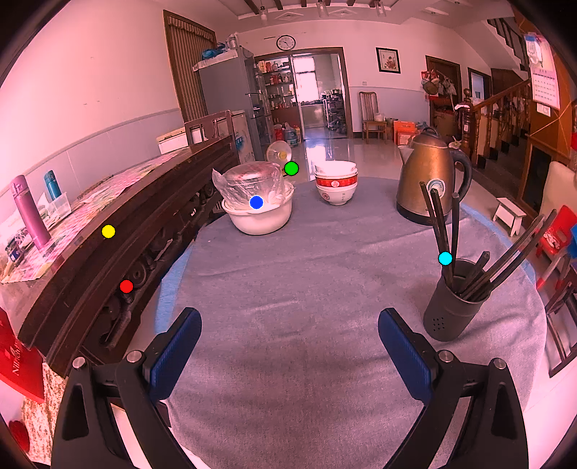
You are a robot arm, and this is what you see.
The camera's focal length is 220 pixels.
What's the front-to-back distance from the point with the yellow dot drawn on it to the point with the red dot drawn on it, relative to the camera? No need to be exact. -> 5 cm
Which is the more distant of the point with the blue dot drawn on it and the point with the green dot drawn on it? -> The point with the green dot drawn on it
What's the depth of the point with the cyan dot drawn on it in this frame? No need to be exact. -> 19 cm
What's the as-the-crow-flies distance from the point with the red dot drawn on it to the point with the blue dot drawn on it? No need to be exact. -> 33 cm
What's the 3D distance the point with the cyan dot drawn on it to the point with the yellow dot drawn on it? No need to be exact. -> 52 cm
